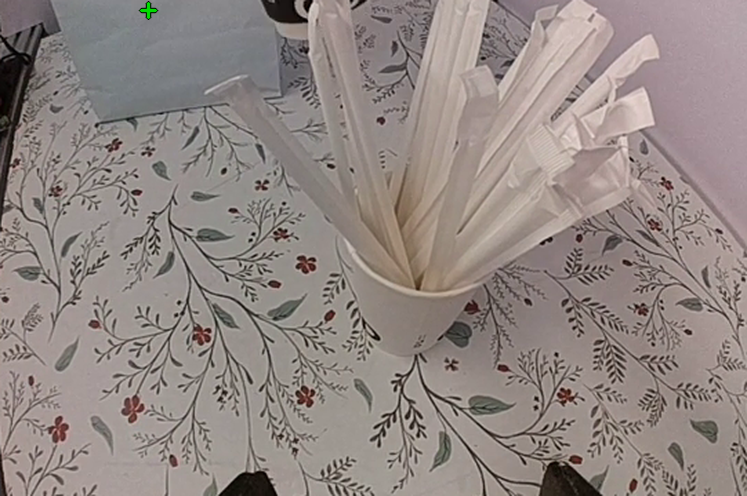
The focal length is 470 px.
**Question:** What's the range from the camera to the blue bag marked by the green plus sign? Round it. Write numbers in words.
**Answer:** thirty-four centimetres

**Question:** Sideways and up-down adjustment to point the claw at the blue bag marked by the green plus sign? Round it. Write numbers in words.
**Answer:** left twenty-three centimetres; up fourteen centimetres

